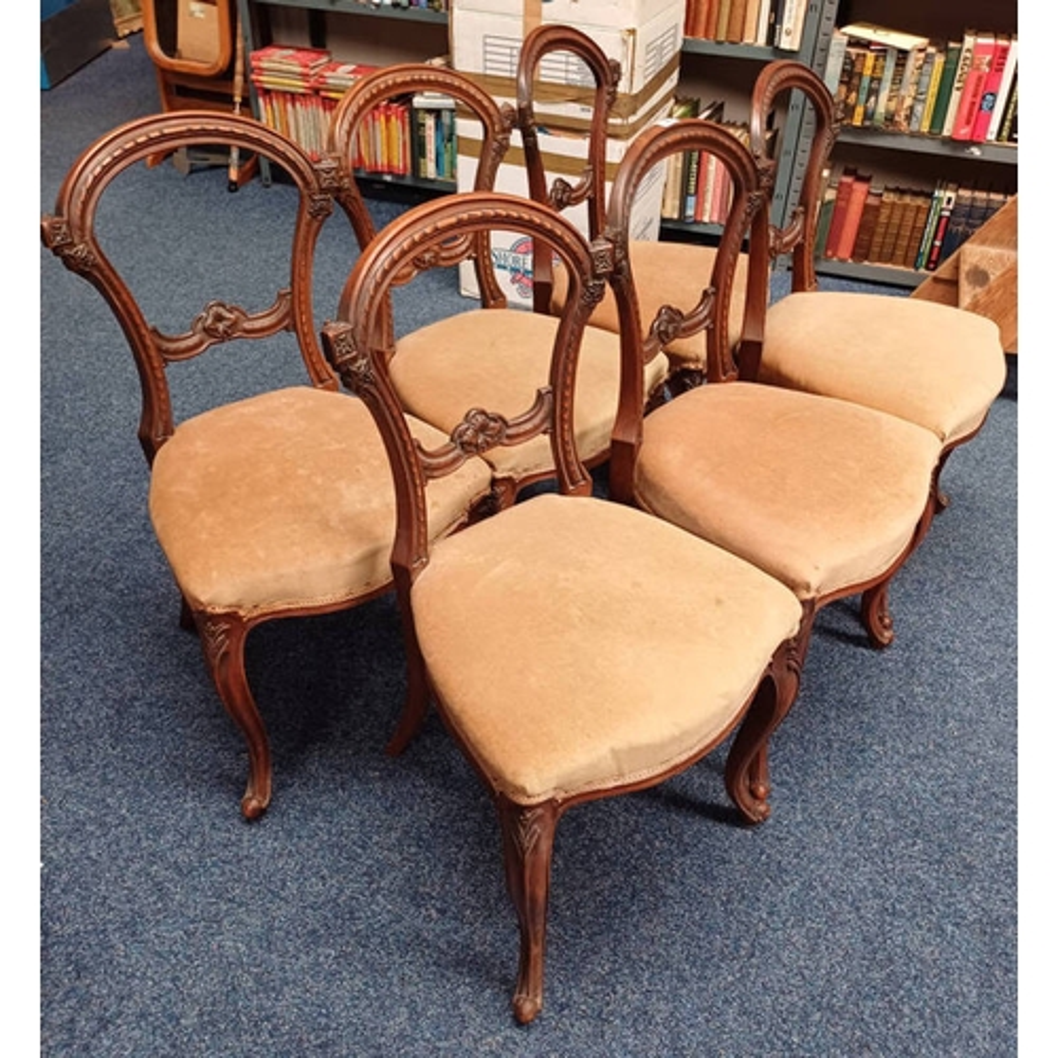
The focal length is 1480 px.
the cardboard box at (519,185) z-depth ... 9 feet
estimated 3D distance, the green book at (944,87) to the cardboard box at (519,185) ... 3 feet
